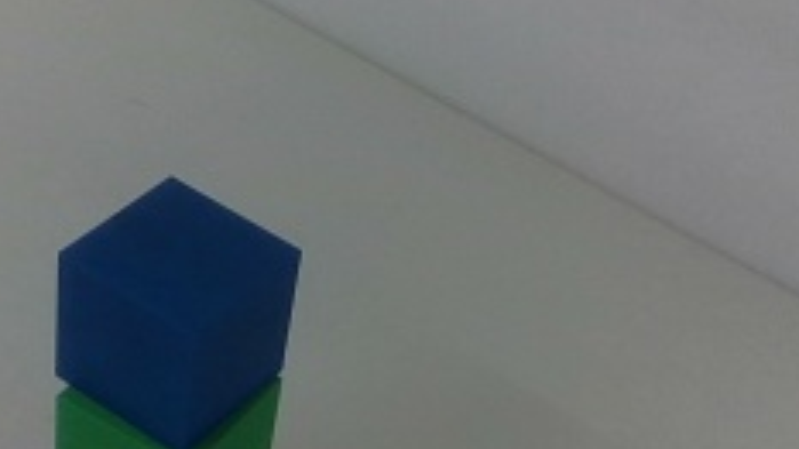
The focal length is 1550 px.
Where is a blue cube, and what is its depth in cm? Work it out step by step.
Location: (180, 279)
Edges: (65, 248), (277, 375)
Size in pixels = √((277 − 65)² + (375 − 248)²) = 247 px
True size ≈ 7.3 cm
Distance from the camera = focal length × true size ÷ size in pixels = 1550 × 7.3 ÷ 247 = 45.8 cm
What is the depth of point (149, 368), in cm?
42.1
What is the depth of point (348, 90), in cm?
76.8
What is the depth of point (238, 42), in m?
0.788
